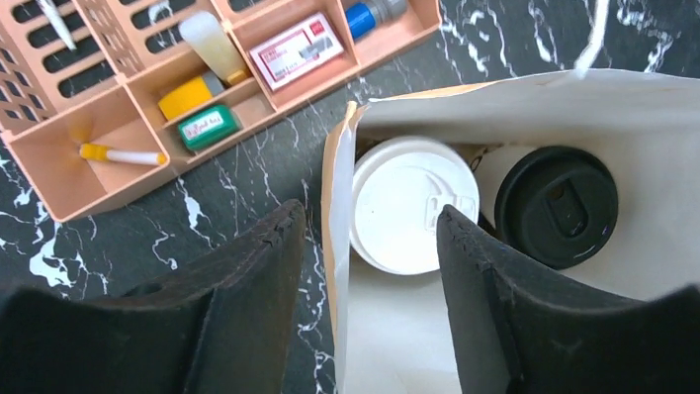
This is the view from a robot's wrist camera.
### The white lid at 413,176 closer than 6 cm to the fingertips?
No

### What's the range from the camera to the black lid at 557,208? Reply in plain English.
By my estimate, the black lid at 557,208 is 27.8 cm from the camera.

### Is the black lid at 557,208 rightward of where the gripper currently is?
Yes

